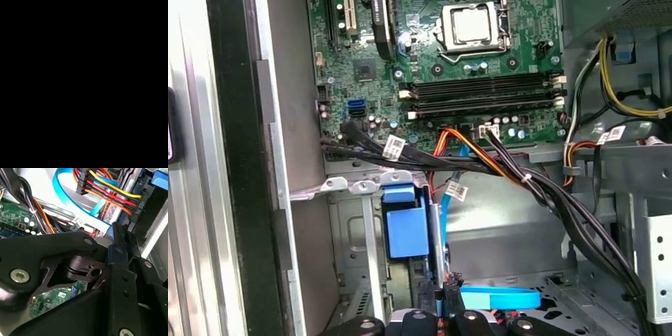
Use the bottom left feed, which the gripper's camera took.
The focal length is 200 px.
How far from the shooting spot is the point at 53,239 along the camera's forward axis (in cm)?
10.1

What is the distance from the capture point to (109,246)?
121 millimetres

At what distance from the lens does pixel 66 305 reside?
7.8 cm

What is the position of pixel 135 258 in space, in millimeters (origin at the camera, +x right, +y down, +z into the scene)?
(32, 4, 123)

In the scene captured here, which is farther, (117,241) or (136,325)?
(117,241)

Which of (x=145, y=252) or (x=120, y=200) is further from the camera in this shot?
(x=145, y=252)

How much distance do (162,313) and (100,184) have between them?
0.107 meters

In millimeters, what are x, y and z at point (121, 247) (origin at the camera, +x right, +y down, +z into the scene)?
(23, -3, 121)

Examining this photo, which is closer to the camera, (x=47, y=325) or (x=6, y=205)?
(x=47, y=325)

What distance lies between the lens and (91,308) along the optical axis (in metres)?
0.080

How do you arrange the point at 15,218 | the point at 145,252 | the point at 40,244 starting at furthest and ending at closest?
1. the point at 15,218
2. the point at 145,252
3. the point at 40,244

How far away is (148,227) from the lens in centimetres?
16.8

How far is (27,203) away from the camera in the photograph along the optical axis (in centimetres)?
24.8

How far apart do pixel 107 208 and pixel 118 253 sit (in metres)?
0.135

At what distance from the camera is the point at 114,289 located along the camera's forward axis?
82 mm

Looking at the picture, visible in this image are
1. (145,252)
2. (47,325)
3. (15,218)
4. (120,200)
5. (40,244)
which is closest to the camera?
(47,325)

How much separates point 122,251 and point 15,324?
2.80 inches

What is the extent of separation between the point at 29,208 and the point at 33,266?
0.195 m

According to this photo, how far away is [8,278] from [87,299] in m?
0.031

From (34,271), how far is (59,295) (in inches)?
12.68

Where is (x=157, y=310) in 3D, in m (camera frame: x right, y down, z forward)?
(0.031, 0.025, 0.084)

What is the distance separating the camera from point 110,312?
7.0 centimetres

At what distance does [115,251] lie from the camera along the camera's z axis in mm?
116
